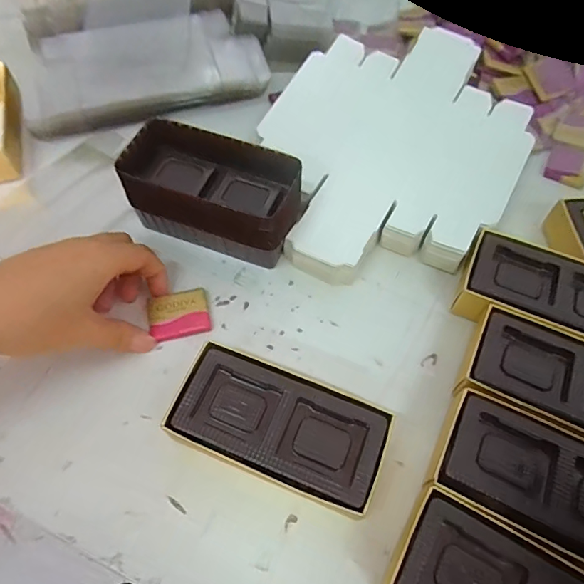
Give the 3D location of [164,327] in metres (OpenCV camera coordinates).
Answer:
(-0.084, 0.023, 0.307)

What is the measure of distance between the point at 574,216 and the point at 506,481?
0.194m

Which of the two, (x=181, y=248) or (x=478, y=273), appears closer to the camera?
(x=478, y=273)

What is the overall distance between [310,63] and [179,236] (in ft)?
0.612

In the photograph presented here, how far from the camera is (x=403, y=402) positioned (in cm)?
28.8

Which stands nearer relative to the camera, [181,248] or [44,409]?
[44,409]

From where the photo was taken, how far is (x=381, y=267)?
337 mm

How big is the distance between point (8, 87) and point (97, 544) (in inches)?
14.54

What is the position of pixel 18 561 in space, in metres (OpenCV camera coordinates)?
(-0.525, 0.517, 0.891)

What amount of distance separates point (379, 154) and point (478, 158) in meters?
0.074

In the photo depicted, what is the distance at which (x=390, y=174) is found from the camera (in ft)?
1.144

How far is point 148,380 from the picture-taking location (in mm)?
294

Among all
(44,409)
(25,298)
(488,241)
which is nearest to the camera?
(25,298)

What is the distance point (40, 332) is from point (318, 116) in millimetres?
256

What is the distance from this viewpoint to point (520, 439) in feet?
0.817

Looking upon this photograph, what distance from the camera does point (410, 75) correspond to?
39.0 cm

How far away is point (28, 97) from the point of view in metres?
0.382

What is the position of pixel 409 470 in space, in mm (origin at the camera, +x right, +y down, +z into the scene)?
(68, 102, 267)

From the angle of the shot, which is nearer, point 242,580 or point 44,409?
point 242,580

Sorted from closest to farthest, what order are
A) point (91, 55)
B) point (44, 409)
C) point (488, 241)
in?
point (44, 409) < point (488, 241) < point (91, 55)

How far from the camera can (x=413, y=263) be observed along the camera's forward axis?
1.105 feet

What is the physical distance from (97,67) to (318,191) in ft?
0.729

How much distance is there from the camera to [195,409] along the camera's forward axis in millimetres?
256
